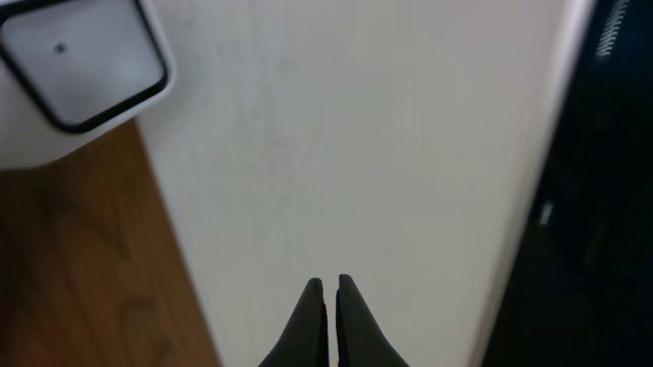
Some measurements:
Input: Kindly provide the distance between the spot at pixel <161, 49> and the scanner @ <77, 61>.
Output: 6.0 cm
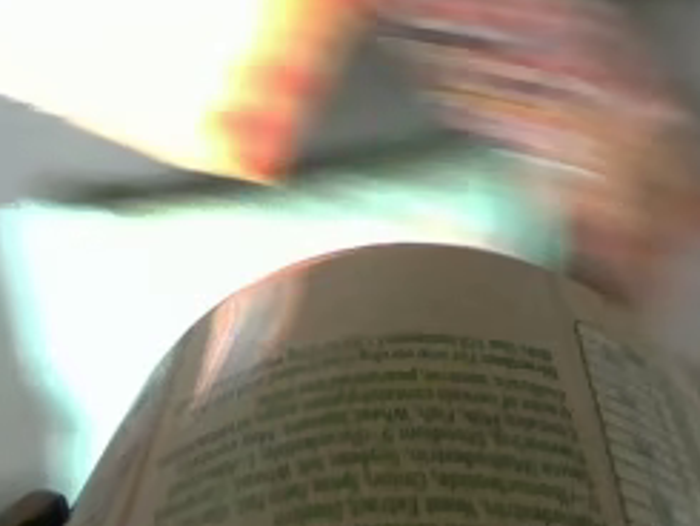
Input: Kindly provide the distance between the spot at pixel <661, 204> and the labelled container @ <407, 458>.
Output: 24.1 cm
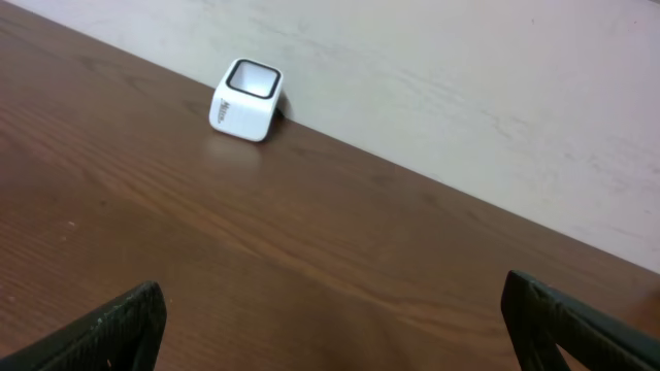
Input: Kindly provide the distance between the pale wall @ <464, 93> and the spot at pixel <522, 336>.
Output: 50.9 cm
